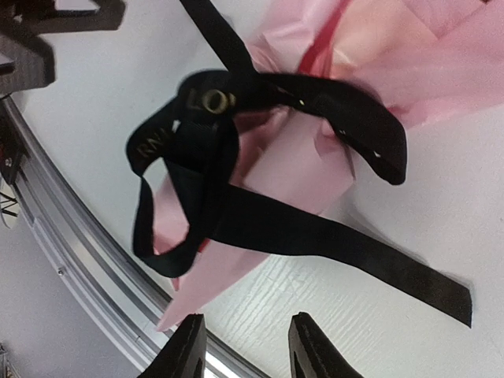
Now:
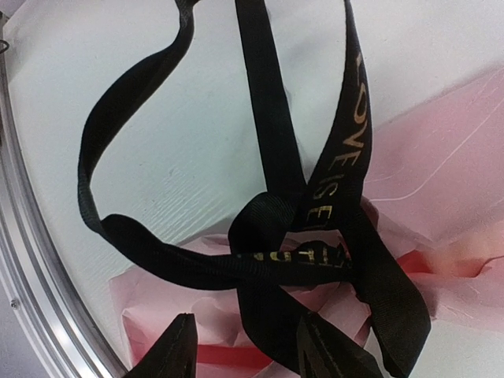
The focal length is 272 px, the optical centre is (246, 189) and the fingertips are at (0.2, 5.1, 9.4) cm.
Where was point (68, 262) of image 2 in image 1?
[108, 224]
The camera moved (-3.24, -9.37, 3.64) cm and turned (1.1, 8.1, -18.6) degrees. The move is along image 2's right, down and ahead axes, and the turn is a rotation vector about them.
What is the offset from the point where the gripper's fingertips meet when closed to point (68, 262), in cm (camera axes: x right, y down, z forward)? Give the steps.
In image 1: (108, 224)
Lens distortion: too large to triangulate
Depth ≈ 20.0 cm
Right of the camera ≈ -15.9 cm
Down from the camera ≈ 6.5 cm
Offset = (right, down, depth) − fingertips = (-15.9, 6.5, 20.0) − (0.2, 5.1, 9.4) = (-16.1, 1.4, 10.6) cm
Is that point where the fingertips would close? no
